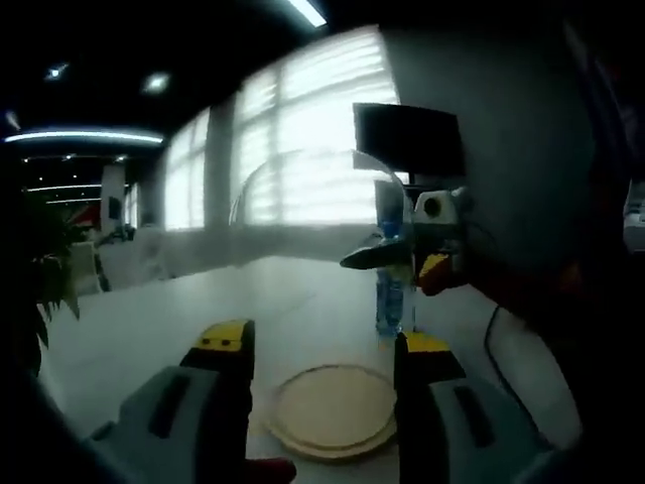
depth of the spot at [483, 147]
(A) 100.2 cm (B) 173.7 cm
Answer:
A
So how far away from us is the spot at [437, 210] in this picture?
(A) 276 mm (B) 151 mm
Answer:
A
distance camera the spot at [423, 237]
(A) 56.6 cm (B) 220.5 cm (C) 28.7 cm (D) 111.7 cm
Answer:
C
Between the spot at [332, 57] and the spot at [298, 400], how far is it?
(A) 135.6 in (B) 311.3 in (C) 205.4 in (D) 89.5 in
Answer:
D
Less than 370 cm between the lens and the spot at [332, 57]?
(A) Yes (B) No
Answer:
A
